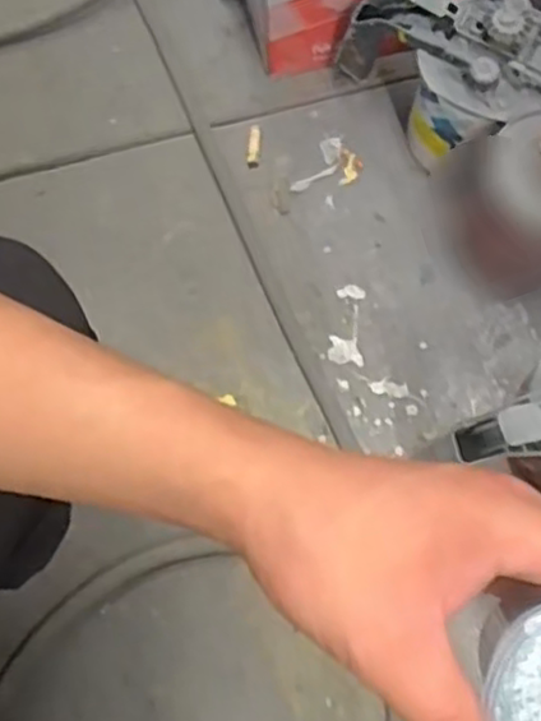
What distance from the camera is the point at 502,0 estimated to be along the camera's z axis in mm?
601

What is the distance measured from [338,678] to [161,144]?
469mm

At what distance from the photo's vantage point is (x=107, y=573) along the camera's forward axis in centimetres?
66.5

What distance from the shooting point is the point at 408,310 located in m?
0.71

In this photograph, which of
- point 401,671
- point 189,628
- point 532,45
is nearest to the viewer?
point 401,671

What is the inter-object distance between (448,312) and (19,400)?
19.17 inches

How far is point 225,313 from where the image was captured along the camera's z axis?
0.72 metres

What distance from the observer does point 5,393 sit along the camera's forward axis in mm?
291

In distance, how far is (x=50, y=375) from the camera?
0.29 metres

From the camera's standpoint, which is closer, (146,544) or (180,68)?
(146,544)

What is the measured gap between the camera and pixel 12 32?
2.549ft

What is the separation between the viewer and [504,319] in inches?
28.01

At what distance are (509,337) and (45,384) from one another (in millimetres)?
503

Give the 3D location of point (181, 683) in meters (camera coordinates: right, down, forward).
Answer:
(-0.065, 0.236, 0.648)

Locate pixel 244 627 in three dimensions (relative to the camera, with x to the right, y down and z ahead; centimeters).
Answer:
(-1.9, 19.7, 65.1)

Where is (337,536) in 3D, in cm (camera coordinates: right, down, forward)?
(2.0, 5.2, 25.7)

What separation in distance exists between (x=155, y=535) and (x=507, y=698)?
433 millimetres

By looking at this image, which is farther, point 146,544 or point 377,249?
point 377,249

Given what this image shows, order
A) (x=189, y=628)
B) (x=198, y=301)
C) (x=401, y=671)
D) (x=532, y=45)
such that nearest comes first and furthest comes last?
(x=401, y=671)
(x=532, y=45)
(x=189, y=628)
(x=198, y=301)

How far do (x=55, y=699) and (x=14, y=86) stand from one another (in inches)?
20.41

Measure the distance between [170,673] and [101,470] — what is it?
412 millimetres

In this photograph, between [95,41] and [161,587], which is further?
[95,41]

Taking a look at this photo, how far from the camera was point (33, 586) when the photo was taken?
66.8cm
